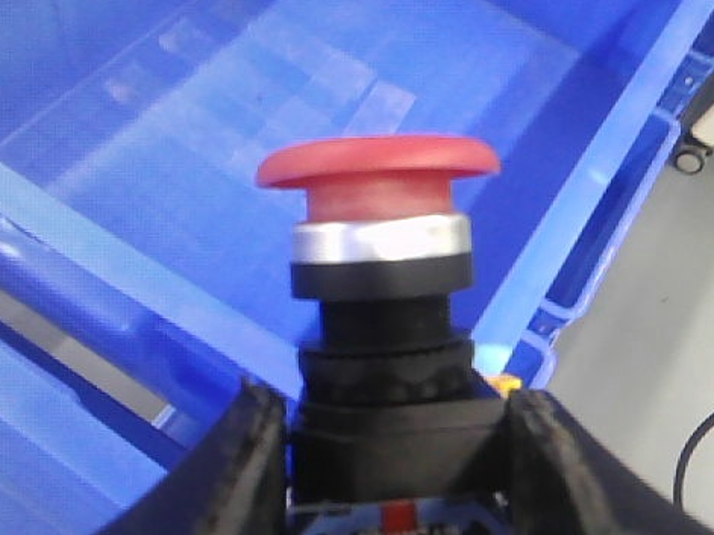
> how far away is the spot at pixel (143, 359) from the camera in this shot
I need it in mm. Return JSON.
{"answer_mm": 286}
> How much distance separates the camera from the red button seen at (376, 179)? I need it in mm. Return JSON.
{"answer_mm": 99}
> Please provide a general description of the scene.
A red-capped device with a silver ring and a black body stands upright in the foreground, between dark, blurred parts at the lower edge of the image. Behind it are large blue bins or containers, and a grey floor is visible to the right.
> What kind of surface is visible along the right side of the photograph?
A plain grey floor is visible along the right side.
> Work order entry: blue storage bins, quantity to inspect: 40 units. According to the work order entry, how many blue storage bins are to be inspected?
The work order entry specifies that 40 units are to be inspected.
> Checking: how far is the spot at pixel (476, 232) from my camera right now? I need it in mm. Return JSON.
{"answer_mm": 479}
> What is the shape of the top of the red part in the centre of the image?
The top of the red part is a wide, rounded cap resembling a mushroom.
